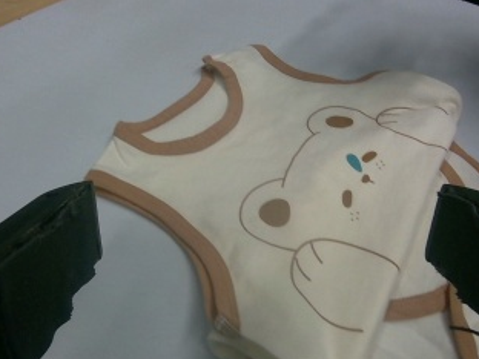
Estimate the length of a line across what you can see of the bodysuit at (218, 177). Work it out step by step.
Actual size ≈ 22.4 cm
Opposite edges: (112, 138), (409, 249)
Size in pixels = √((409 − 112)² + (249 − 138)²) = 317 px
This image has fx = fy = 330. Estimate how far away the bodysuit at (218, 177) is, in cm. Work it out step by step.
Distance = focal length × actual size / size in pixels = 330 × 22.4 / 317 = 23.3 cm
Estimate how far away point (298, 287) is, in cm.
19.3
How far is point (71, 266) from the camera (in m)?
0.073
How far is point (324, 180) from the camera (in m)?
0.239
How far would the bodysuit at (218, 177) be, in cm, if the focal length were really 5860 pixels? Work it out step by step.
Distance = focal length × actual size / size in pixels = 5860 × 22.4 / 317 = 414.1 cm
